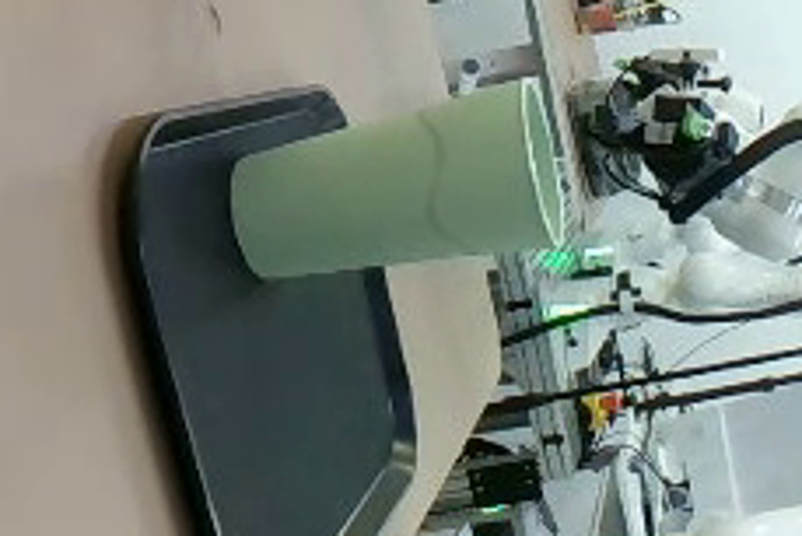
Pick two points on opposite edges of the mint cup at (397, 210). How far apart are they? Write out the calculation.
True span ≈ 7.0 cm
Edge pixels: (386, 120), (404, 262)
Span in the image = √((404 - 386)² + (262 - 120)²) = 143 px
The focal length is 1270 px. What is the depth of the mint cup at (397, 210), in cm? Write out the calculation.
Depth = focal length × true span / span in the image = 1270 × 7.0 / 143 = 62.2 cm
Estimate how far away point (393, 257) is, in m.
0.630
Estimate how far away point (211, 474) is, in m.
0.546
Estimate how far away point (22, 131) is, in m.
0.446
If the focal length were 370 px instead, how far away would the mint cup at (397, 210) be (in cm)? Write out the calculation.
Depth = focal length × true span / span in the image = 370 × 7.0 / 143 = 18.1 cm
